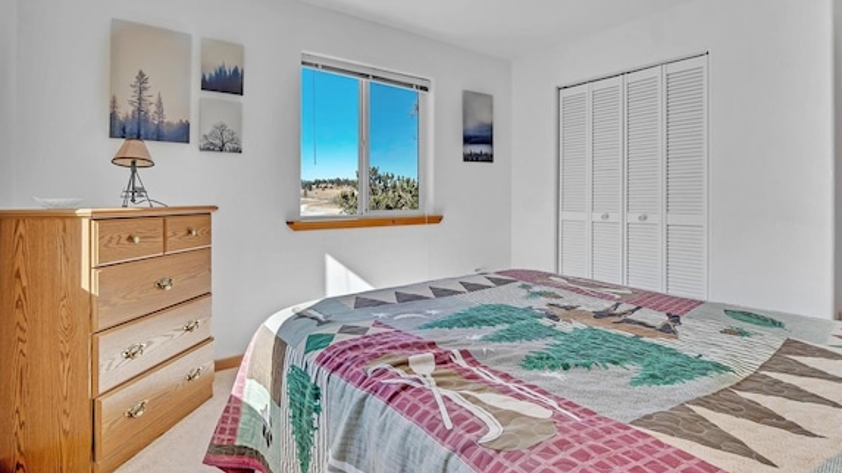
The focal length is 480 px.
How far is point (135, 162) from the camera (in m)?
2.379
